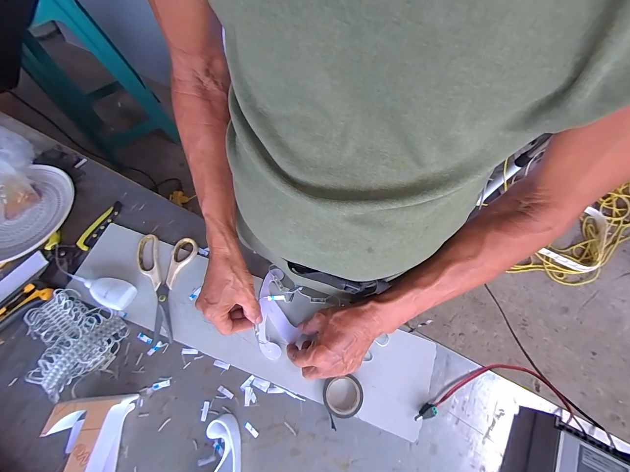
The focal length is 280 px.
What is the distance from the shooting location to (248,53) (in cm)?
21.1

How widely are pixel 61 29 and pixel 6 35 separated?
136.6 cm

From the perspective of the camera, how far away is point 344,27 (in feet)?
0.532

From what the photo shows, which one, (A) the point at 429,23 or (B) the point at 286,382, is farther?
(B) the point at 286,382

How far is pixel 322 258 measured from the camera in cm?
28.5

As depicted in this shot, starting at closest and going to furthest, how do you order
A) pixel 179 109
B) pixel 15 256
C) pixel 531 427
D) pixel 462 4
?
pixel 462 4
pixel 179 109
pixel 531 427
pixel 15 256

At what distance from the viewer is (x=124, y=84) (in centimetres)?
128.3

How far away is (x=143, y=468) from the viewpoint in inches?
15.21

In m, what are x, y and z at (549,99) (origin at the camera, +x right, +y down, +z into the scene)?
(0.145, -0.085, 0.173)

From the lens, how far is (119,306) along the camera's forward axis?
443 millimetres

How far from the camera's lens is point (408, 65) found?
16.2 cm

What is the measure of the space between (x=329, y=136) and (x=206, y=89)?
0.716 feet

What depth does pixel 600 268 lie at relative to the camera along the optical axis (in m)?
1.199

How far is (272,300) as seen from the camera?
0.454m

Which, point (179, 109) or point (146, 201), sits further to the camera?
point (146, 201)

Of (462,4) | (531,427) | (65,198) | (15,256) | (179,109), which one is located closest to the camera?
(462,4)

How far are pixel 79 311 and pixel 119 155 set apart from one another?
129.4cm

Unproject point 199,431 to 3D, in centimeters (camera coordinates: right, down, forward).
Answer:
(-16.7, 28.1, 40.2)

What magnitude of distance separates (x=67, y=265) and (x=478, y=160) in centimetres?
64.4

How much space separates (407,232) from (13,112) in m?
1.334

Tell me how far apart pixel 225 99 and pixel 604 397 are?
62.42 inches

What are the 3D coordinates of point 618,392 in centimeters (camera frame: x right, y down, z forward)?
(115.1, 59.4, 106.1)

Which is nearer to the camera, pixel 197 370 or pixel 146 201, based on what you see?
pixel 197 370
